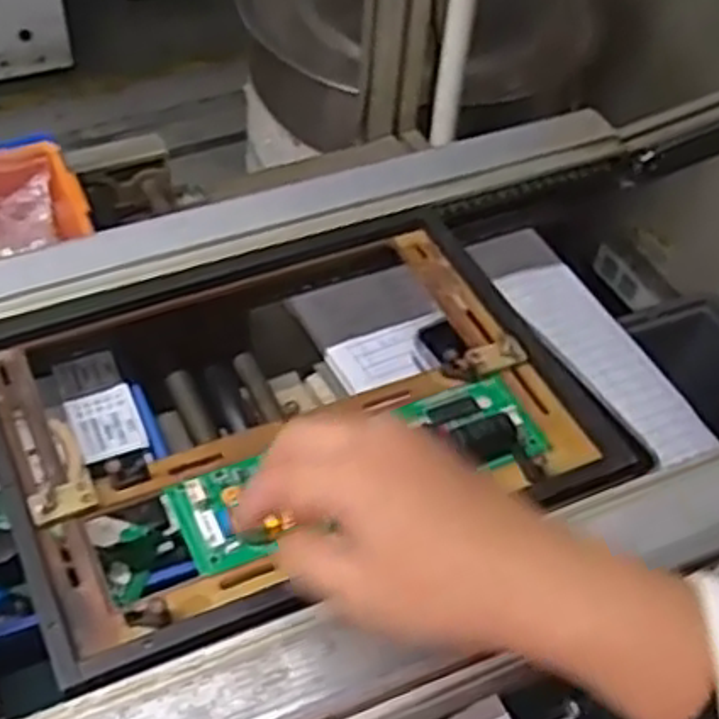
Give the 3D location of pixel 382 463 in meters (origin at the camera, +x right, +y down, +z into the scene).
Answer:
(0.008, 0.037, 0.341)

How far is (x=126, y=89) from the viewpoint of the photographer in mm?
2310

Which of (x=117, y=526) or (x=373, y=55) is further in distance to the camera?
(x=373, y=55)

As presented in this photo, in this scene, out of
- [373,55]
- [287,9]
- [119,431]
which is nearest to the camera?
[119,431]

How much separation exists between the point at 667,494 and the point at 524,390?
0.331 feet

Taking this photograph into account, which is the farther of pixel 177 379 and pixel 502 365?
pixel 177 379

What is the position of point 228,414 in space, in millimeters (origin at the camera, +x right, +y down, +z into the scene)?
(-81, 34, 586)

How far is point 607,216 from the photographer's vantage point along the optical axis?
5.299 ft

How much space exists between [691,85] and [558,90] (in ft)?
1.039

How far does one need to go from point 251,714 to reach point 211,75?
2.257m

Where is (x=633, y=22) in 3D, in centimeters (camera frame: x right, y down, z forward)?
(40.2, -49.5, 146.5)

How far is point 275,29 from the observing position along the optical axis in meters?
1.142

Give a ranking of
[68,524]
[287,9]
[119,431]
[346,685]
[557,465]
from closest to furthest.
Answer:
[346,685] < [68,524] < [557,465] < [119,431] < [287,9]

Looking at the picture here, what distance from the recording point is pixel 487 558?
12.90 inches

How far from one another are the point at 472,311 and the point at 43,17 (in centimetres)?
186.3

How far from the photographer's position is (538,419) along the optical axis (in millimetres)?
524

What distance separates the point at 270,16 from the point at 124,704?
37.34 inches

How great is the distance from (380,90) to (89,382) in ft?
1.343

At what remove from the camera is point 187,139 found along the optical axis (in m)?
2.443

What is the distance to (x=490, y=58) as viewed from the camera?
1196 millimetres

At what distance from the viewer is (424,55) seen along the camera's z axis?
2.853 feet

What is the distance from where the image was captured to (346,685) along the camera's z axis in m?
0.395

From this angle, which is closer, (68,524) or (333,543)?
(333,543)
